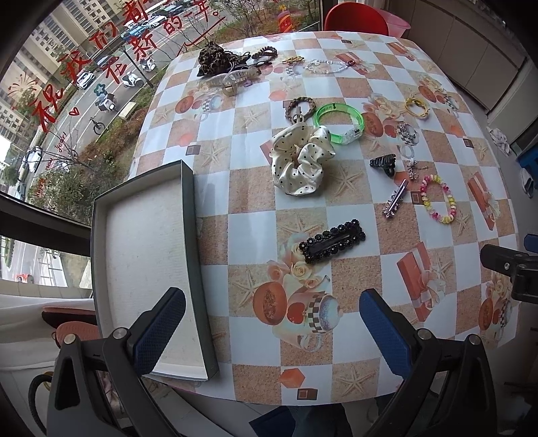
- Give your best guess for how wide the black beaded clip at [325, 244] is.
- 2.9cm
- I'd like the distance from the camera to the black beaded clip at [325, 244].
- 24.3cm
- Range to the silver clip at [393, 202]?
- 23.7cm
